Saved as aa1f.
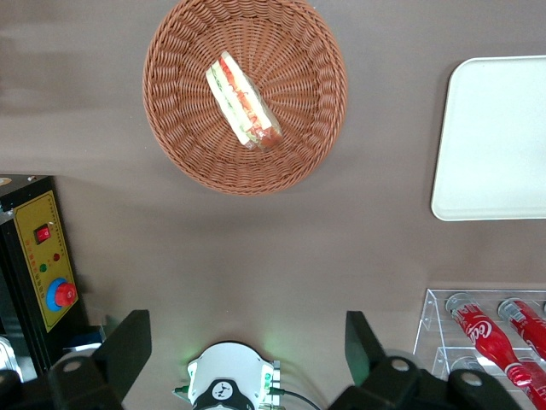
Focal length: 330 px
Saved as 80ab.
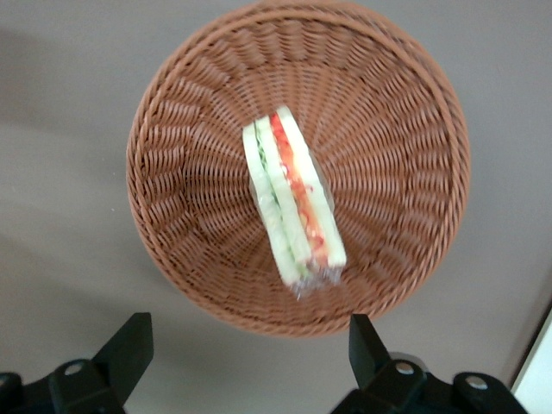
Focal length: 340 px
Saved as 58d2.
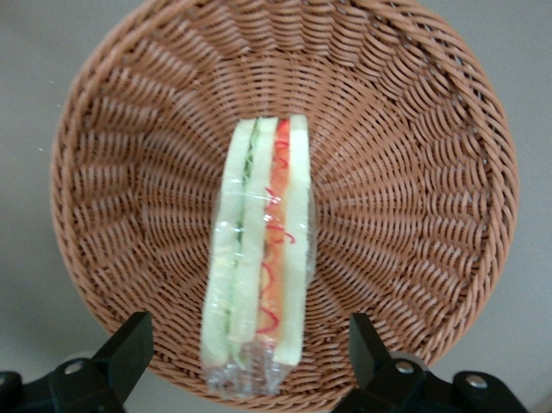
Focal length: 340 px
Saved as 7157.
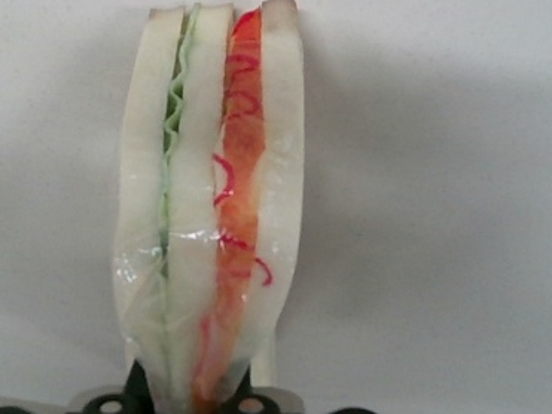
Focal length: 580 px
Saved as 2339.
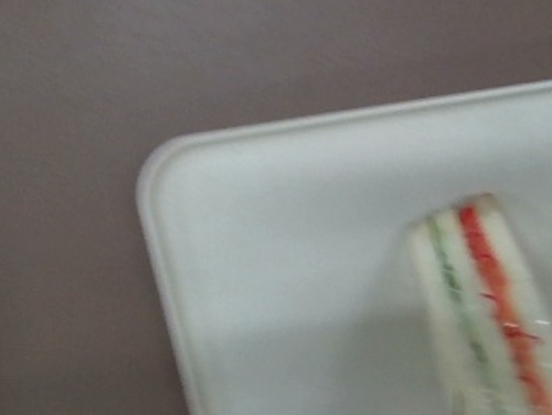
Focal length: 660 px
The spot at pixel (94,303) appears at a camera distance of 381 millimeters.
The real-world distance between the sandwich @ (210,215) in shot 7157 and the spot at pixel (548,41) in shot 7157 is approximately 139 millimeters.
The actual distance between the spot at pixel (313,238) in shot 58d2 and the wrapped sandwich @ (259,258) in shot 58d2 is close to 79 millimeters.
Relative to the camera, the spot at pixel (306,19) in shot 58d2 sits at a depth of 199 millimeters.
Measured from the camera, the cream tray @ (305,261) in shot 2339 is 362 millimeters away.
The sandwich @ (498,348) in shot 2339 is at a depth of 294 millimeters.
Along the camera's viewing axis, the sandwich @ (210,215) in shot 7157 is 131 millimeters out.
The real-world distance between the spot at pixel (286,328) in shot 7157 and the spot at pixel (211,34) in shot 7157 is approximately 126 millimeters.
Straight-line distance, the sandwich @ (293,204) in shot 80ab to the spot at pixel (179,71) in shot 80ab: 140 millimeters.
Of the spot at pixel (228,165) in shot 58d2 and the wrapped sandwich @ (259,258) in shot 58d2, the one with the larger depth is the spot at pixel (228,165) in shot 58d2.
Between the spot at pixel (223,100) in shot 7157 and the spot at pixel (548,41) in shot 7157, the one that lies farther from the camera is the spot at pixel (548,41) in shot 7157.
